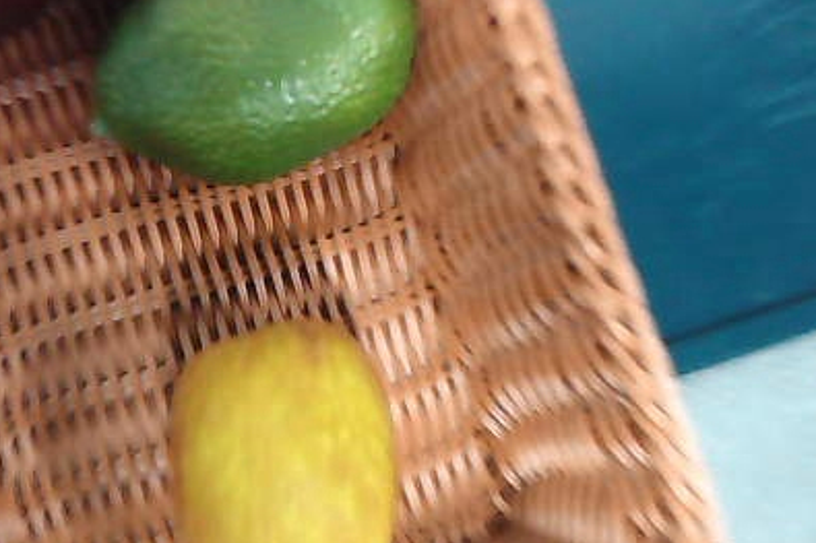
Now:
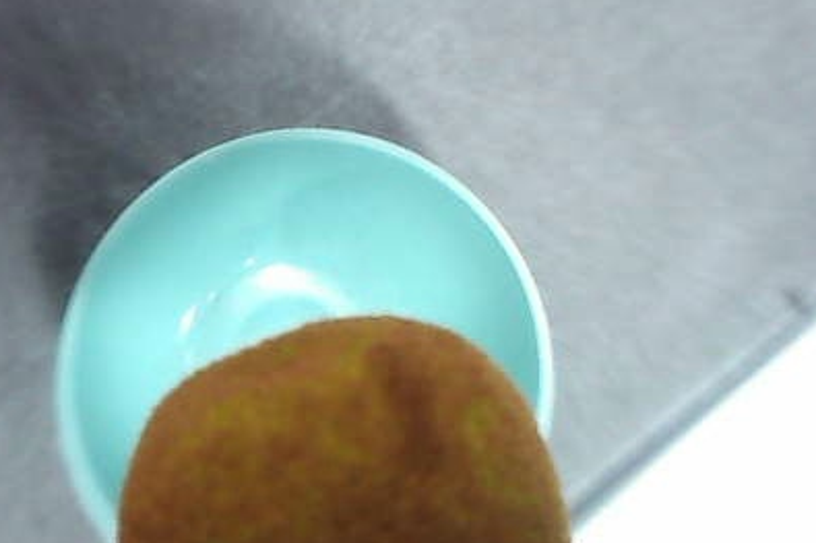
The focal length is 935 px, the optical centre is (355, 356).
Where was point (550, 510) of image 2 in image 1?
moved
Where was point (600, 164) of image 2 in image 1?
out of view
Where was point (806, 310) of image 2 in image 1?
out of view
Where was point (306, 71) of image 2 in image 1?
out of view
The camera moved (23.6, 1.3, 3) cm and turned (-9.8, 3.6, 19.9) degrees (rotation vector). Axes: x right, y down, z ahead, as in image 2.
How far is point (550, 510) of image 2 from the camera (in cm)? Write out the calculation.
Match in image 1: it moved, so can't triangulate
Depth by eye ≈ 10.5 cm
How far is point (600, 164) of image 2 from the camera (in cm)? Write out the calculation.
Match in image 1: out of view, so can't triangulate
Depth by eye ≈ 29.2 cm
